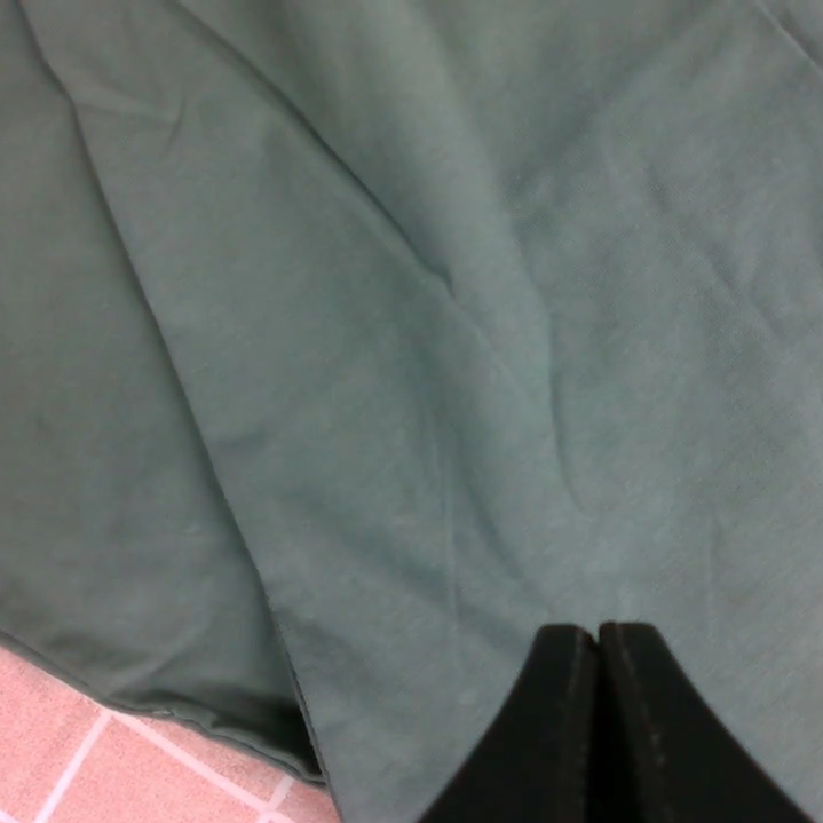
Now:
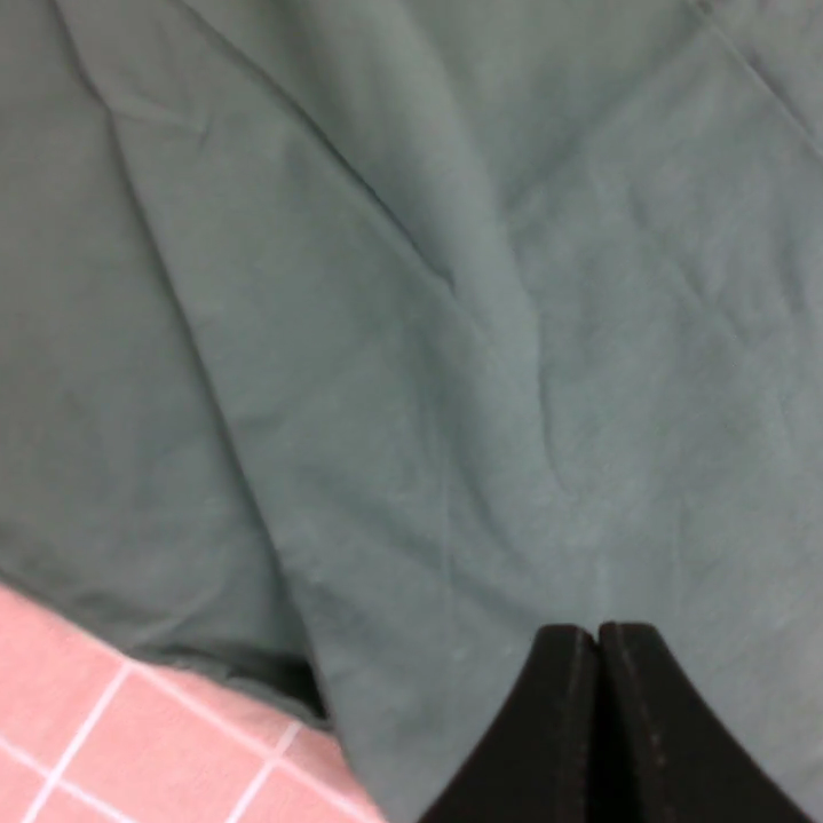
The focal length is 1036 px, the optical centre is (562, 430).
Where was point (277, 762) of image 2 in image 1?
[272, 816]
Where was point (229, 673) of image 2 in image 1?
[215, 722]
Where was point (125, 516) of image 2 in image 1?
[99, 549]
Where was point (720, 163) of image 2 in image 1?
[749, 137]
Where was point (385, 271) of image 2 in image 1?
[376, 271]
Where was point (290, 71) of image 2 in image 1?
[266, 51]
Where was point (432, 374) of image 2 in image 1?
[431, 384]
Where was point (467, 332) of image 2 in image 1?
[469, 336]
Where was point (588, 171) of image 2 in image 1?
[600, 151]
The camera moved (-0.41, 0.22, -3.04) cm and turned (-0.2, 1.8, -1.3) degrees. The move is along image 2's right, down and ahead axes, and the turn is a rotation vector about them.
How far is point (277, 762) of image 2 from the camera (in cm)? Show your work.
Match in image 1: (272, 816)
Lens distortion: small
Without the rotation = (272, 816) rotated by (0.2, -1.8, 1.3) degrees = (228, 808)
Parallax in x = 228 - 277 = -49 px
Pixels from centre = 228 - 562 = -334 px
Depth = (focal length * move right - pixels from centre * move ahead) / parallax = (1036 * (-0.41) - (-334) * (-3.04)) / (-49) = (-424.76 - 1015.36) / (-49) = -1440.12 / (-49) = 29.4 cm
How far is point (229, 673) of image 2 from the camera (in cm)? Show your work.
Match in image 1: (215, 722)
Lens distortion: small
Without the rotation = (215, 722) rotated by (0.2, -1.8, 1.3) degrees = (172, 713)
Parallax in x = 172 - 229 = -57 px
Pixels from centre = 172 - 562 = -390 px
Depth = (focal length * move right - pixels from centre * move ahead) / parallax = (1036 * (-0.41) - (-390) * (-3.04)) / (-57) = (-424.76 - 1185.6) / (-57) = -1610.36 / (-57) = 28.3 cm
